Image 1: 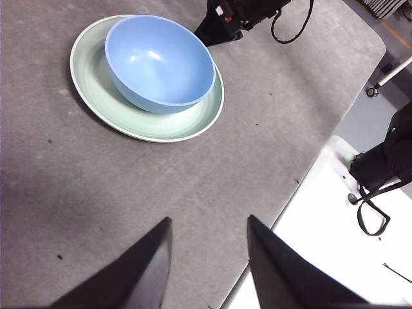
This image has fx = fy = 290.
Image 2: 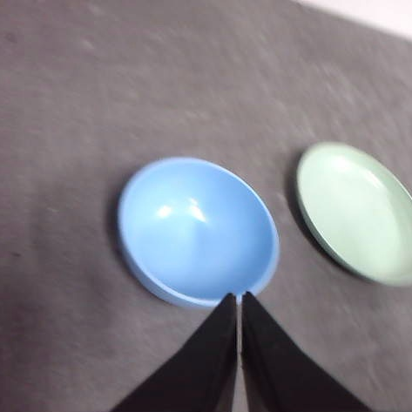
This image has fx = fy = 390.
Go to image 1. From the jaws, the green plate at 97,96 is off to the left as seen in the photo.
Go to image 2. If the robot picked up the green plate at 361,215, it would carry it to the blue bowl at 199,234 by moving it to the left in the frame.
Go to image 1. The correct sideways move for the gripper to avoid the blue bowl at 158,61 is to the right.
